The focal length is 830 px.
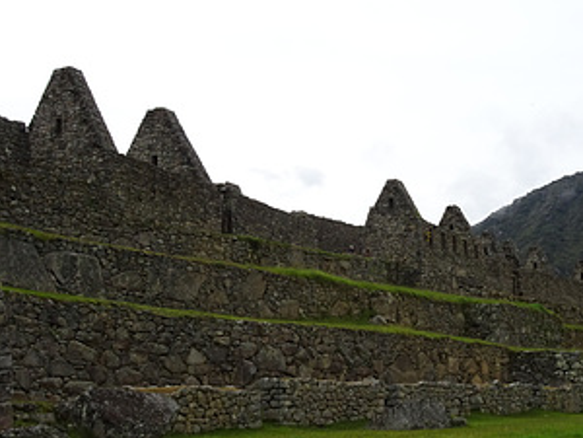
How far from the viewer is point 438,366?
74.5 feet

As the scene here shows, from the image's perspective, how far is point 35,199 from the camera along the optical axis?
19136 mm

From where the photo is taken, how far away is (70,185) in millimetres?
20055

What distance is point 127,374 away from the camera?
51.3ft

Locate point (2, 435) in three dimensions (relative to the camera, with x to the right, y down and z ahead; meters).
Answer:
(-3.69, 2.78, 10.94)

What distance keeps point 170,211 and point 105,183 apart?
6.76ft

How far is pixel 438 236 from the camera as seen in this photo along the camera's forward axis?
3226 cm

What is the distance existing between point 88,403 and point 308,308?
9926 millimetres

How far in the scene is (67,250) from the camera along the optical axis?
17.0 m

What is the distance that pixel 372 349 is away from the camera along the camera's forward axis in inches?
829

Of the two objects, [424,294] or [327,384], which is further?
[424,294]

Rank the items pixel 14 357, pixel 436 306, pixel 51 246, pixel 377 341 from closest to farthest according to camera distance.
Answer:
pixel 14 357, pixel 51 246, pixel 377 341, pixel 436 306

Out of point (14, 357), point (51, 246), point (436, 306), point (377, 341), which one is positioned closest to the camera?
point (14, 357)

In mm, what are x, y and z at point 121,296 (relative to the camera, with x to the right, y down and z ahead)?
(-3500, 1636, 17653)

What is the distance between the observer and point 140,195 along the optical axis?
21.8 m

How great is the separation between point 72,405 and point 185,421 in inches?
84.8

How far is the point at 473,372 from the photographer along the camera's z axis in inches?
938

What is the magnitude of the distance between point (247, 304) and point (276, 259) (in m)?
4.06

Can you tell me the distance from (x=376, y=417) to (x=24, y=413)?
25.2 feet

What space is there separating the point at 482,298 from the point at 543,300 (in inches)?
285

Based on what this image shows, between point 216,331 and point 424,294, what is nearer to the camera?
point 216,331

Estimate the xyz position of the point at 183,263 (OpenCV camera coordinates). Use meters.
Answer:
(-2.42, 1.04, 19.23)

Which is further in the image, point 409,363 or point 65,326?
point 409,363
